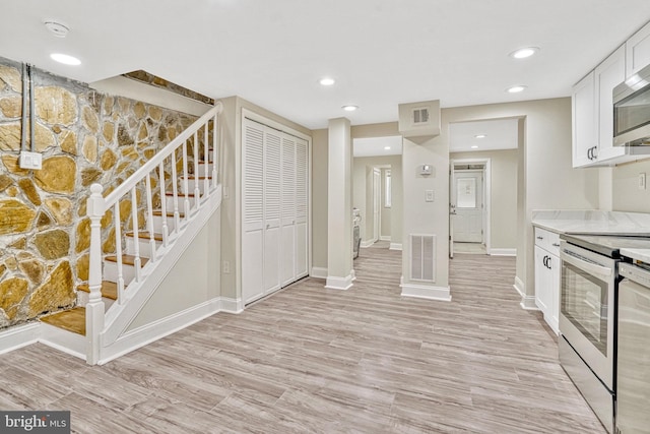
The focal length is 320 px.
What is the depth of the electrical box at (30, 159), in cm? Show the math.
Opposite edges: (18, 160), (42, 160)
Physical size ~ 19.3 cm
Size in the image = 42 - 18 = 24 px
Depth = focal length * physical size / size in the image = 320 * 19.3 / 24 = 257.3 cm
